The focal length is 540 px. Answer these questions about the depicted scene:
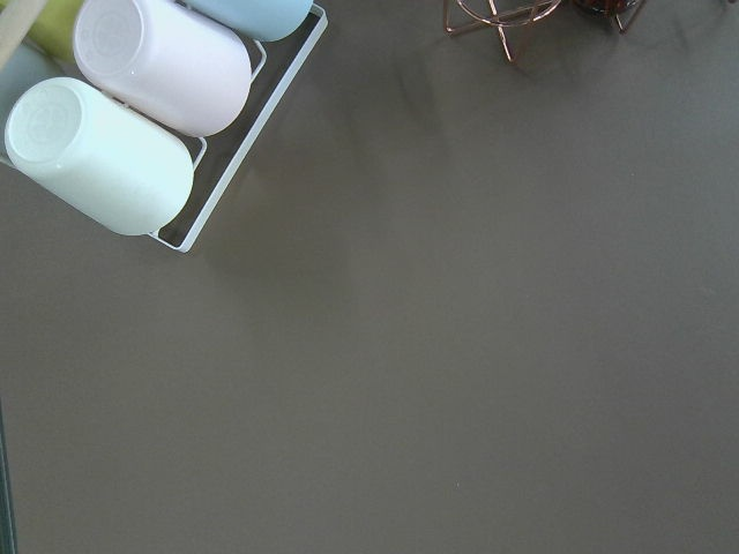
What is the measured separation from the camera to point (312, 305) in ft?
1.38

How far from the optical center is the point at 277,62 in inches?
17.56

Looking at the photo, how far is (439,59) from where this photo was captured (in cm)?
43.6

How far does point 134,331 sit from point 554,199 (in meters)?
0.35

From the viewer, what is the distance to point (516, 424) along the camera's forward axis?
0.39 metres

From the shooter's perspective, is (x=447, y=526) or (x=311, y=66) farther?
(x=311, y=66)

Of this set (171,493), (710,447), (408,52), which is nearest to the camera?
(710,447)

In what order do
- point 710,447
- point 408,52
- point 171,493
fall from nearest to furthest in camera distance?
point 710,447 → point 171,493 → point 408,52

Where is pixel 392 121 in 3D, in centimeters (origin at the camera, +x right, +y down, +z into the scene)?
(1.8, -12.8, 43.3)

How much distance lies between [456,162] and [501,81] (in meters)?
0.08

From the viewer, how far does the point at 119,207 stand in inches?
12.46

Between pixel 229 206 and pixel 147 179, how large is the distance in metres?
0.12

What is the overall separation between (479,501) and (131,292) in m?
0.31

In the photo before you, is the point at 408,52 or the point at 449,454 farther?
the point at 408,52

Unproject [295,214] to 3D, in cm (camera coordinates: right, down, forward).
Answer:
(-6.0, -5.3, 43.0)

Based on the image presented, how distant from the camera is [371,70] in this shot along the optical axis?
1.446 ft

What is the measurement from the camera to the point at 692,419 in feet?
1.26

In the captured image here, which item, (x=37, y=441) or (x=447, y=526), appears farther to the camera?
(x=37, y=441)

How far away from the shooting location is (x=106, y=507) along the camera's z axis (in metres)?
0.41

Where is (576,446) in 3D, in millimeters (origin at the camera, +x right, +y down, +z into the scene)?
(149, 120, 387)

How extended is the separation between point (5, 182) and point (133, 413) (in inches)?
9.01

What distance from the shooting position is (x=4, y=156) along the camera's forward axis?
31.9 centimetres

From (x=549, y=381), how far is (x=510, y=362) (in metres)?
0.03
